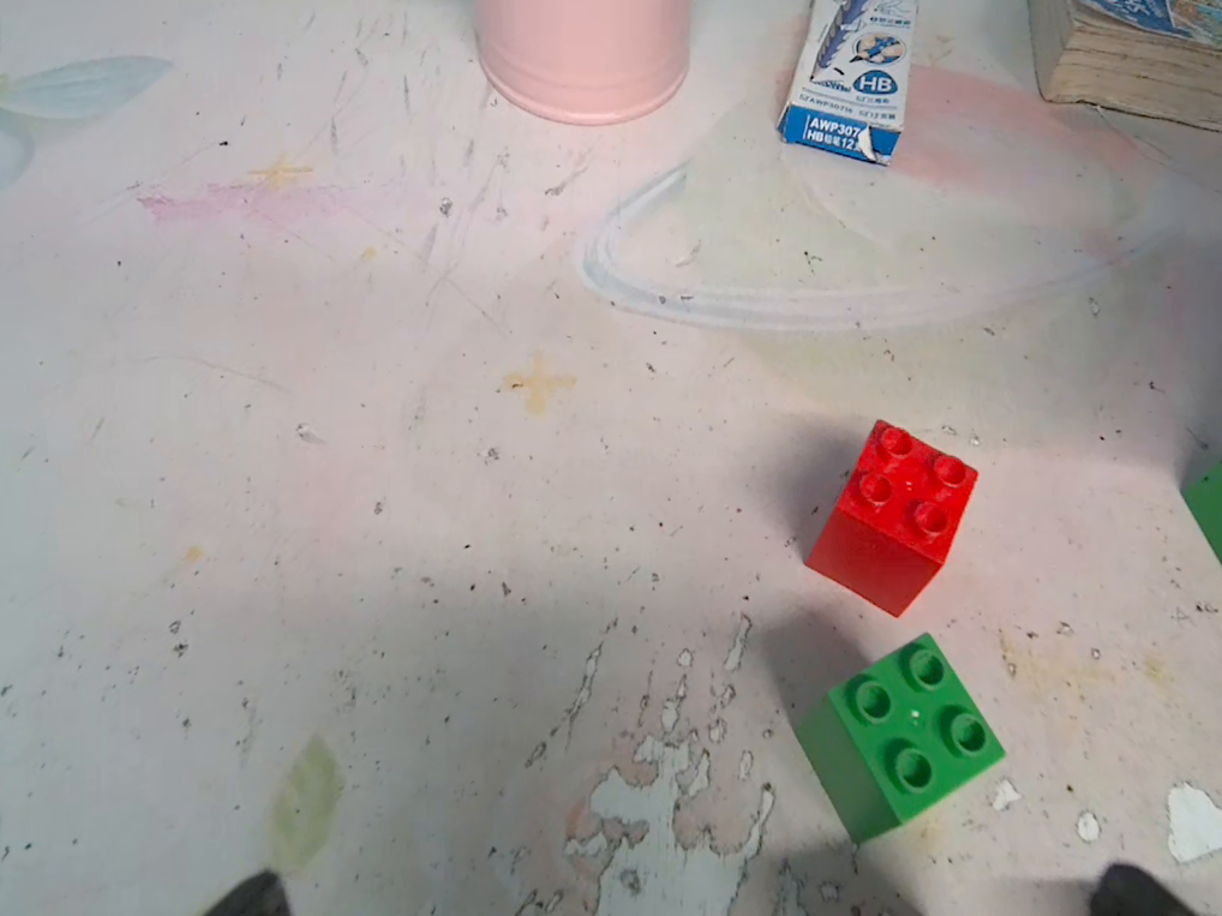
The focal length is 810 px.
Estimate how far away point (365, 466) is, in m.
0.260
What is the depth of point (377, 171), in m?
0.323
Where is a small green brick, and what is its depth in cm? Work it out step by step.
Pixel: (896, 734)
Edges: (823, 783), (969, 695)
Size in the image = √((969 - 823)² + (783 - 695)²) = 170 px
Real size ≈ 4.4 cm
Distance = focal length · real size / size in the image = 810 · 4.4 / 170 = 21.0 cm
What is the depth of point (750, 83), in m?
0.367
